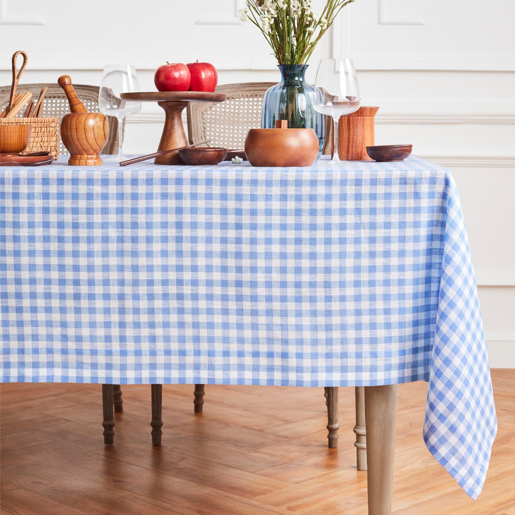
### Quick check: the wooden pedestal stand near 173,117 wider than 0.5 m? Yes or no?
No

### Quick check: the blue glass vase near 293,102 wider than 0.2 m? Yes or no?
No

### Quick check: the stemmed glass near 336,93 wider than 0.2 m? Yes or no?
No

